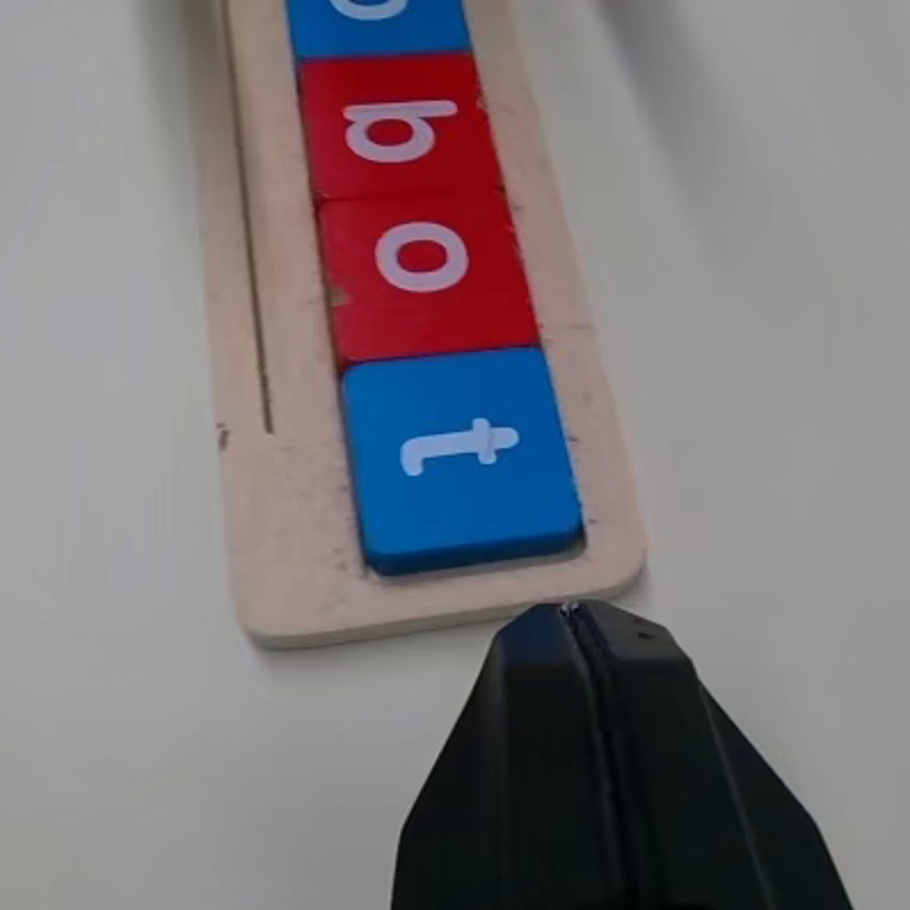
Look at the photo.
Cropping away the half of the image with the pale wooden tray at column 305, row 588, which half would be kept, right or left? Right
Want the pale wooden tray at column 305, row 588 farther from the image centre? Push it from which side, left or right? Right
